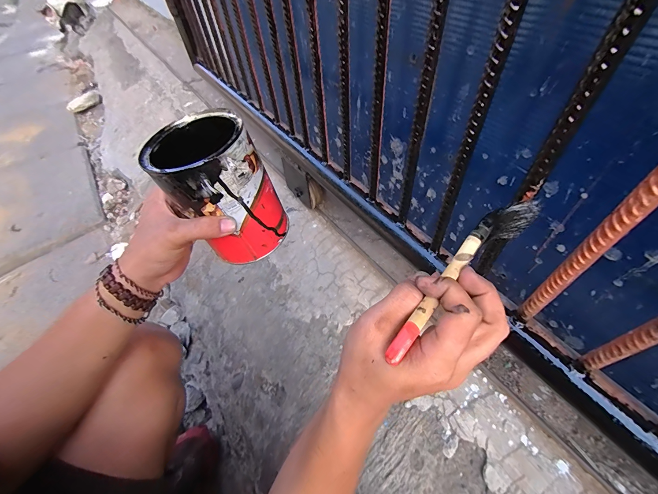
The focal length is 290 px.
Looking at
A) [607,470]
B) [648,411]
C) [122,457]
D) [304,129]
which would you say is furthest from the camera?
[304,129]

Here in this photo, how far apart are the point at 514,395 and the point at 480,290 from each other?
0.293m

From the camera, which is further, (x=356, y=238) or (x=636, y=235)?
(x=356, y=238)

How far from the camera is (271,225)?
327 millimetres

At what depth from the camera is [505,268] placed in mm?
411

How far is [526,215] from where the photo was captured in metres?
0.235

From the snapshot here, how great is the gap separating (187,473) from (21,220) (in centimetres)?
109.2

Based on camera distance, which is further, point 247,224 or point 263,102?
point 263,102

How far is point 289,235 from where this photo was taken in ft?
2.040

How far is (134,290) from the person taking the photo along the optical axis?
28.2 cm

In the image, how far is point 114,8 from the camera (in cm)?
200.7

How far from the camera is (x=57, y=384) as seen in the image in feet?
0.890

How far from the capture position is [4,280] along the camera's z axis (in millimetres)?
913

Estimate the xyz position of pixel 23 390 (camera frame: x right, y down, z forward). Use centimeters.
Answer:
(-27.4, 12.8, 26.2)

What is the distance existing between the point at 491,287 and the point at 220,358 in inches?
21.58

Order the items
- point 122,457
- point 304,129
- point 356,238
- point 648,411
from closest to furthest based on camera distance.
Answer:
point 648,411, point 122,457, point 304,129, point 356,238

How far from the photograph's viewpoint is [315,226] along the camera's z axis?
62.1cm

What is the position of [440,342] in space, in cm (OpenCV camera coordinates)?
(6.8, 5.8, 17.9)

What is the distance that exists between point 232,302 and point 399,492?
43.8cm

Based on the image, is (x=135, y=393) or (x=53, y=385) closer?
(x=53, y=385)

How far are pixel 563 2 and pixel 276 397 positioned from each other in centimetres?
62.2

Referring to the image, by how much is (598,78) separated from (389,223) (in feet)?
0.833

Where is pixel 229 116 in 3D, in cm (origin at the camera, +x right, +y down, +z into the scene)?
(-9.7, -12.8, 28.6)
